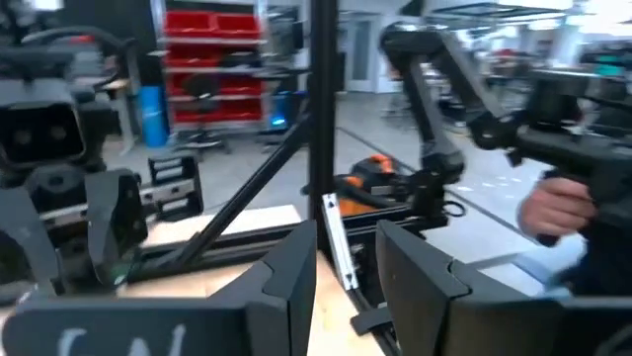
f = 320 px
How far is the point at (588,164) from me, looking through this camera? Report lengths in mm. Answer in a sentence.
The camera is separated from the point at (588,164) by 323 millimetres.
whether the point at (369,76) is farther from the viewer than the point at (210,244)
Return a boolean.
True
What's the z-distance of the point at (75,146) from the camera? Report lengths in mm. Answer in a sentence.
The point at (75,146) has a depth from the camera of 225 millimetres.
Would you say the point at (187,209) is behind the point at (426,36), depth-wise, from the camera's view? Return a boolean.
False
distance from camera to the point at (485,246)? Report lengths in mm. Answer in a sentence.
The point at (485,246) appears at a camera distance of 2086 millimetres.
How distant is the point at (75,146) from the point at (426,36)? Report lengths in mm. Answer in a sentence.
distance from the point at (426,36) to the point at (75,146) is roughly 552 millimetres
